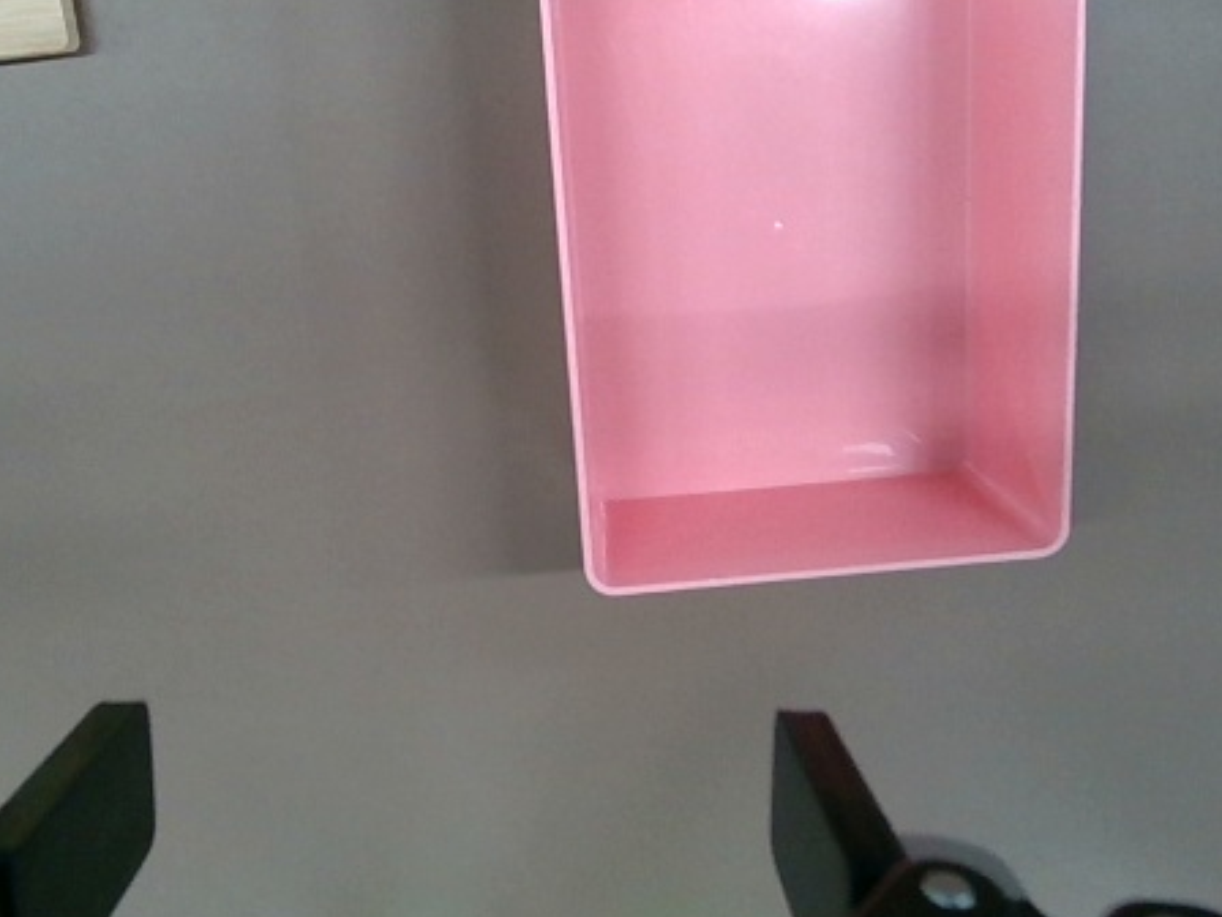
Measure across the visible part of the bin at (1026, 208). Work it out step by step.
Real size ≈ 25.7 cm
Opposite edges: (561, 253), (1078, 213)
Size in the image = √((1078 - 561)² + (253 - 213)²) = 519 px
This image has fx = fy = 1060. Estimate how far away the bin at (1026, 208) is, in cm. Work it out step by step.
Depth = focal length · real size / size in the image = 1060 · 25.7 / 519 = 52.5 cm
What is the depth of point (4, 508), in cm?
61.1
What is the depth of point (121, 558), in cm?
61.9
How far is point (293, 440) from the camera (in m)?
0.60
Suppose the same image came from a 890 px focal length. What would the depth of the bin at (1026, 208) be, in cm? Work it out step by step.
Depth = focal length · real size / size in the image = 890 · 25.7 / 519 = 44.1 cm
